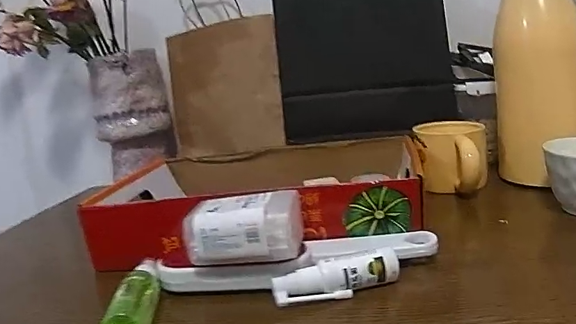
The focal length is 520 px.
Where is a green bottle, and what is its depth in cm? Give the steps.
Pixel: (131, 307)
Edges: (111, 298), (154, 313)
Span in pixels = √((154 − 111)² + (313 − 298)²) = 46 px
Real span ≈ 3.3 cm
Depth = focal length × real span ÷ span in pixels = 520 × 3.3 ÷ 46 = 37.3 cm
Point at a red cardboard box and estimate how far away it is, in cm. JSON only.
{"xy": [131, 220], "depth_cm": 47.8}
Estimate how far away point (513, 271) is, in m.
0.377
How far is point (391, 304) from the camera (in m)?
0.364
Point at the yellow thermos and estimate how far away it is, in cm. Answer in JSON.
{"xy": [542, 71], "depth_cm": 53.2}
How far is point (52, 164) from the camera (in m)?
1.025
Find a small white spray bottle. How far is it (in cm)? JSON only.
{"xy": [337, 277], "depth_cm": 37.8}
